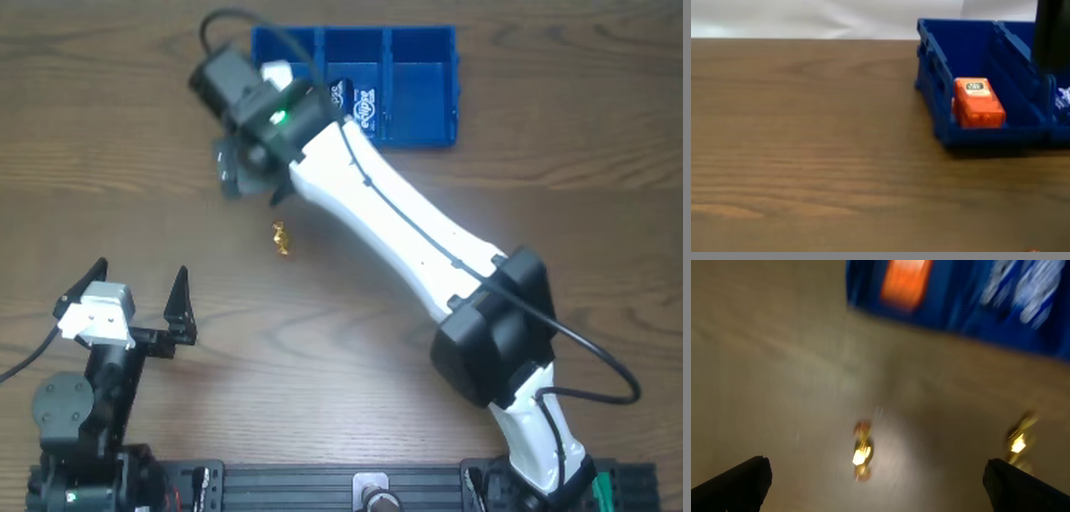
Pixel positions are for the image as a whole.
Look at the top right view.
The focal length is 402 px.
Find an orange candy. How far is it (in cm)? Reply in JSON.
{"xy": [981, 102], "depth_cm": 39.9}
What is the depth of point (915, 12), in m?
0.61
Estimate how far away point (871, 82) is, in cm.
51.7
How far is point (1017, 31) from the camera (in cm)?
50.0
